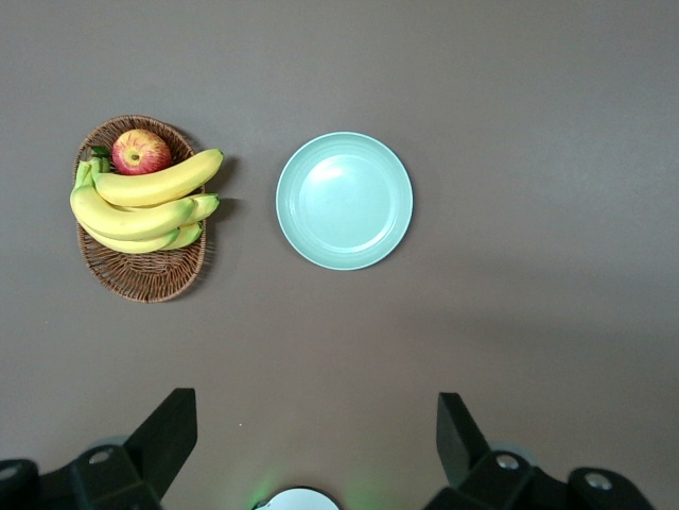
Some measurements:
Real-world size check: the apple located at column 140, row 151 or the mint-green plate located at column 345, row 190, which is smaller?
The apple.
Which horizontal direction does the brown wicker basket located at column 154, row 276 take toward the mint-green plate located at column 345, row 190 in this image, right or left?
Right.
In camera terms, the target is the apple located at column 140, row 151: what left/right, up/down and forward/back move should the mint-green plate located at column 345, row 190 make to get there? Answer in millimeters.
281 millimetres to the left, 45 millimetres up, 54 millimetres back.
